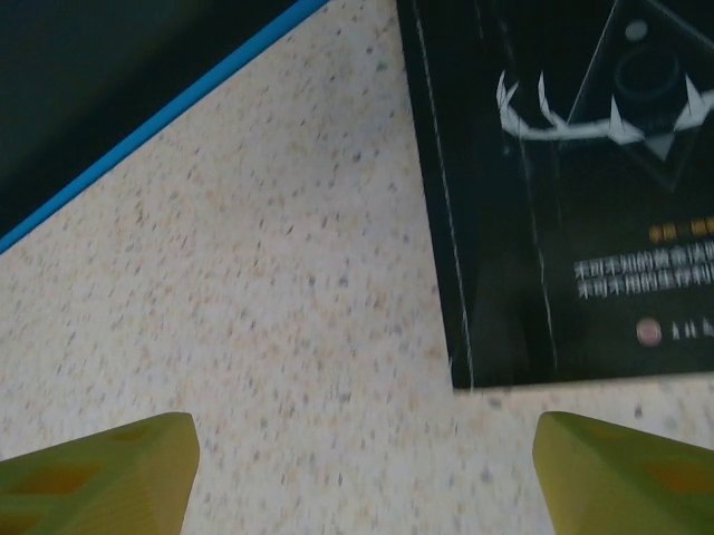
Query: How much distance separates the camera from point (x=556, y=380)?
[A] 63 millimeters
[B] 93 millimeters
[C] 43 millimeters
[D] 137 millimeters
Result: D
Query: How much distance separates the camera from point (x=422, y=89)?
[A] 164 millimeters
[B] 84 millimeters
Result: A
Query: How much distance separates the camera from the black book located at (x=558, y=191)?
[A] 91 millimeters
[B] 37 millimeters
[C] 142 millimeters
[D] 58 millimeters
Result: C
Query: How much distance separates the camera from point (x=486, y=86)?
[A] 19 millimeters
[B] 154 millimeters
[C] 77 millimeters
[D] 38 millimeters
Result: B
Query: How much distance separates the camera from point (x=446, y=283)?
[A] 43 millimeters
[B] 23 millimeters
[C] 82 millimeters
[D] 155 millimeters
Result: D
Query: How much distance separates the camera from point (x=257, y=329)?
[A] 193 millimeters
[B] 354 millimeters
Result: A
